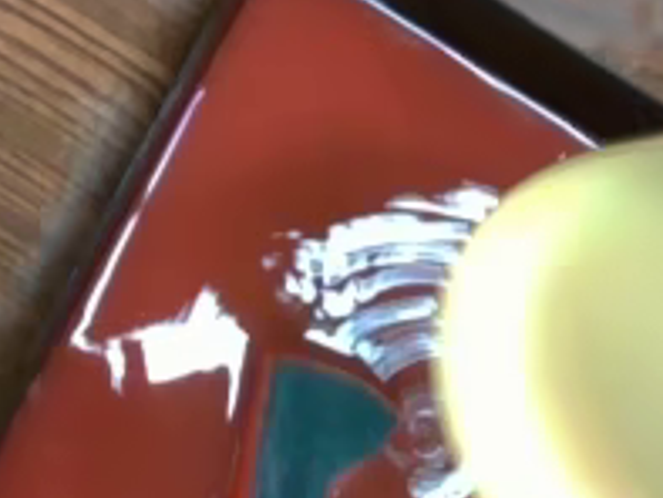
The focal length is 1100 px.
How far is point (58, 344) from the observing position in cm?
36.7

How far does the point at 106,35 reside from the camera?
1.248 ft

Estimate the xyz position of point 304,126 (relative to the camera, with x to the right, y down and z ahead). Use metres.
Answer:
(-0.011, -0.043, 0.390)

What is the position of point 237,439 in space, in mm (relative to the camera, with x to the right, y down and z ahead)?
(-34, 67, 381)

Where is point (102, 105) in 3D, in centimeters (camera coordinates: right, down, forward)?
(-8.0, -4.9, 37.9)

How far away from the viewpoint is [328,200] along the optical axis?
0.392m

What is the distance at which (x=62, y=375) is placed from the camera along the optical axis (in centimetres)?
36.7

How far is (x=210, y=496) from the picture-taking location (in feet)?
1.241

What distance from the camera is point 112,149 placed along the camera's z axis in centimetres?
37.9

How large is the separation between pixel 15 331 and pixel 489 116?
0.185 meters

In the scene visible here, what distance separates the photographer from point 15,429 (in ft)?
1.189

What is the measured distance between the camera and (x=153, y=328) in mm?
376

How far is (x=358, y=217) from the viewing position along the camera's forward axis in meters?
0.394

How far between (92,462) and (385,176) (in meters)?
0.144

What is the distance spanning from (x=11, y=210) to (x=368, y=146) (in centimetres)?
12.7
